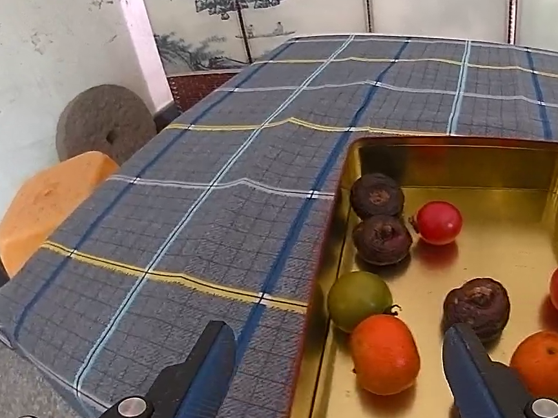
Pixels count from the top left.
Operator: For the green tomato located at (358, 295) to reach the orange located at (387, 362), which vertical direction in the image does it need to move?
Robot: down
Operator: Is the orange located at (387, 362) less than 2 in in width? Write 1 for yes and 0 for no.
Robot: 1
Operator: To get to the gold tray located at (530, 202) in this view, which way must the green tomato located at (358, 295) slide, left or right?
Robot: right
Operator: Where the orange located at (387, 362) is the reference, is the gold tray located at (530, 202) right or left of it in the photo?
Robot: right
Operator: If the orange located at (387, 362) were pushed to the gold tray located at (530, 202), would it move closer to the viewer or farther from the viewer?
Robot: farther
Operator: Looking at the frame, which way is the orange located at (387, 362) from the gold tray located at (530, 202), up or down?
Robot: down
